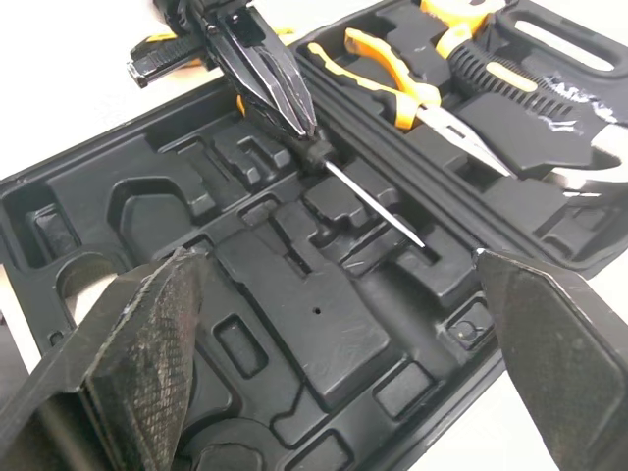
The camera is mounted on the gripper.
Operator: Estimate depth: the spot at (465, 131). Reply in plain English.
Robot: Seen from the camera, the spot at (465, 131) lies at a depth of 8.6 inches.
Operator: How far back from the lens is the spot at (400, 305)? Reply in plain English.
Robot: The distance between the camera and the spot at (400, 305) comes out to 6.9 inches.
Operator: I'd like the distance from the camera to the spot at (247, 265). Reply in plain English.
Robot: The spot at (247, 265) lies at roughly 7.2 inches from the camera.
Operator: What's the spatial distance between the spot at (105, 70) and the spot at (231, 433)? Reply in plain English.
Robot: The actual distance between the spot at (105, 70) and the spot at (231, 433) is close to 11.3 inches.
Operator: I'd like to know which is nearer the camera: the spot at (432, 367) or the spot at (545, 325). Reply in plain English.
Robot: Comparing how far the spot at (432, 367) and the spot at (545, 325) are from the camera, the nearer is the spot at (545, 325).
